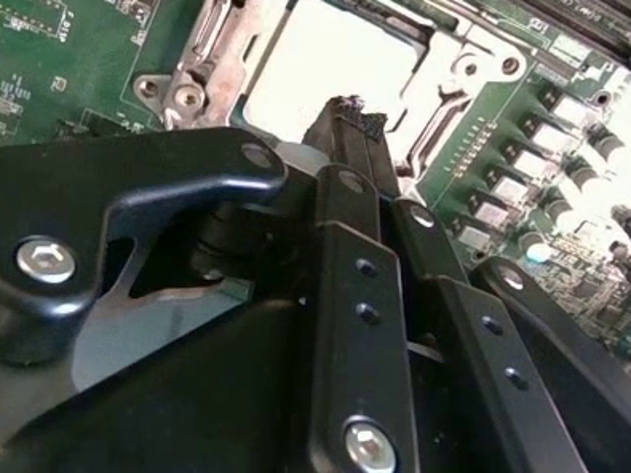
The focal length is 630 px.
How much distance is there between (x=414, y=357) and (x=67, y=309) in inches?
1.91

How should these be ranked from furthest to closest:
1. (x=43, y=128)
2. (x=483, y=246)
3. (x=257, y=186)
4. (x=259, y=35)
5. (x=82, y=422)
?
(x=483, y=246) → (x=43, y=128) → (x=259, y=35) → (x=257, y=186) → (x=82, y=422)

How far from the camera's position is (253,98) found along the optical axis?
0.600 feet

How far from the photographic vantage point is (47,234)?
0.075 meters

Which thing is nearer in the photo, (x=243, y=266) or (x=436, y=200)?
(x=243, y=266)

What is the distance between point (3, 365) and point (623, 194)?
199 mm

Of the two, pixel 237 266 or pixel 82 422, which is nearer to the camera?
pixel 82 422

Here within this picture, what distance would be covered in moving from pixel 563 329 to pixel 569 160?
10.9cm

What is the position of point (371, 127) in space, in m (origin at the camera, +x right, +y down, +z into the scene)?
(0.014, -0.027, 0.154)

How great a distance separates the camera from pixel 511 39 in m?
0.182

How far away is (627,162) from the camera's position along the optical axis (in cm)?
19.9

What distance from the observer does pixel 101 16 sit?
6.97 inches

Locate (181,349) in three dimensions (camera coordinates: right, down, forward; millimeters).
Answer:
(-16, 13, 75)

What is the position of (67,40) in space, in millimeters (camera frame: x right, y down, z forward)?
(-74, -58, 181)

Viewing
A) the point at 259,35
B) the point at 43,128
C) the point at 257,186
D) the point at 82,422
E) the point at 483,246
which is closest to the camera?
the point at 82,422

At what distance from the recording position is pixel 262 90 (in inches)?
7.15

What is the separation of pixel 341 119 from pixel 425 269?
0.056 m

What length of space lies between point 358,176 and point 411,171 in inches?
3.04

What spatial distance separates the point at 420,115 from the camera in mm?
189

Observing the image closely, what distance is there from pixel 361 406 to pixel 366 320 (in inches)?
0.72

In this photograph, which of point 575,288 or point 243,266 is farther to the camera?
point 575,288

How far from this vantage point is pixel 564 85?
0.190 m

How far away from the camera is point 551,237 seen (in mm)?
221
